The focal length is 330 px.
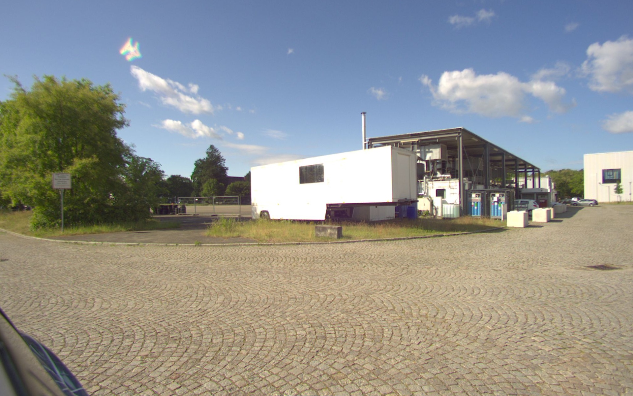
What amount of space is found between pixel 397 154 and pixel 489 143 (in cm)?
2113

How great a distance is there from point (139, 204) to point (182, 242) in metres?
8.17

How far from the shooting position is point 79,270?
776cm

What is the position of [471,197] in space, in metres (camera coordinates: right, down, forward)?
(12.41, 0.03, 25.55)

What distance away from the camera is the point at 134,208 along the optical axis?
19.7 meters

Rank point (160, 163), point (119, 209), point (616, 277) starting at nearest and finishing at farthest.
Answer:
point (616, 277) → point (119, 209) → point (160, 163)

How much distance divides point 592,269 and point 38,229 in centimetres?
2138

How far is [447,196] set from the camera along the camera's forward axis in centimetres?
2639

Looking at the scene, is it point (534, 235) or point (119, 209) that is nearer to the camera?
point (534, 235)

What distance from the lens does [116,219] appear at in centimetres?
1868

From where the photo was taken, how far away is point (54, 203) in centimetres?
1859

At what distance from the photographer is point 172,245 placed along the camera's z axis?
1202 cm

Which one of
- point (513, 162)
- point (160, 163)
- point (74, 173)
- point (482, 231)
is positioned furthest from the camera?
point (513, 162)

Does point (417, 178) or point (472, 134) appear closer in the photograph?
point (417, 178)

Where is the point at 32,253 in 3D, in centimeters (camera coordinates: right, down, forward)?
(-892, 177, 1053)

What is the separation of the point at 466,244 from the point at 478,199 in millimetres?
15213

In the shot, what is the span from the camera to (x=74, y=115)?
1779cm

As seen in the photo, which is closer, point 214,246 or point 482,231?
point 214,246

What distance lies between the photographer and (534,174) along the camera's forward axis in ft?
180

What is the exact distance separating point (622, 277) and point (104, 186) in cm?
2283

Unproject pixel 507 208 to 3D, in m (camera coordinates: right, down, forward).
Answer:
(12.63, 0.74, 21.17)

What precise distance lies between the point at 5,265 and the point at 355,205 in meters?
12.9

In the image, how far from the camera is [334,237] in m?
12.8
